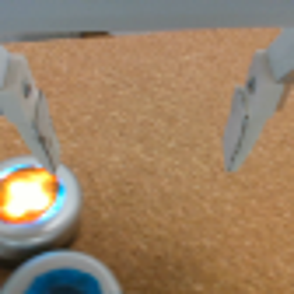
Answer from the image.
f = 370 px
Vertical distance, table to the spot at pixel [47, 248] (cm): 2
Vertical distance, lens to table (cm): 24
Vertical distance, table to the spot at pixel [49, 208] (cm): 4
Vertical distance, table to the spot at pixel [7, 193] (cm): 4
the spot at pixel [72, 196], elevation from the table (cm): 4
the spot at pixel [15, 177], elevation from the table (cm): 4
